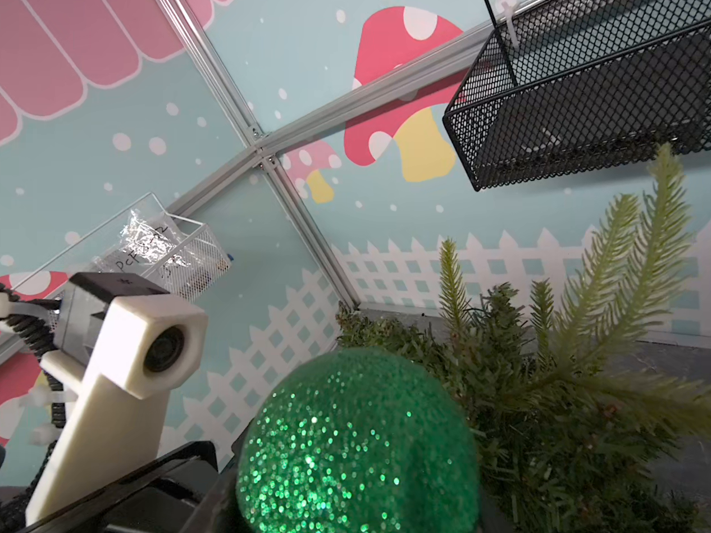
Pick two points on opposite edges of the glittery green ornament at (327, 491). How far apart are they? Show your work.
Physical span ≈ 4.9 cm
Edges: (237, 491), (478, 491)
Span in pixels = 478 − 237 = 241 px
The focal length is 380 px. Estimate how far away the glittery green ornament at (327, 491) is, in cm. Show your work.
Depth = focal length × physical span / span in pixels = 380 × 4.9 / 241 = 7.7 cm
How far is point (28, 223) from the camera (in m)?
0.57
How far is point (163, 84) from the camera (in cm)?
69.5
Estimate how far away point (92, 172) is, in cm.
62.4
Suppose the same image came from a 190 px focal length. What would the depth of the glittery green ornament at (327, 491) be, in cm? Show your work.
Depth = focal length × physical span / span in pixels = 190 × 4.9 / 241 = 3.9 cm
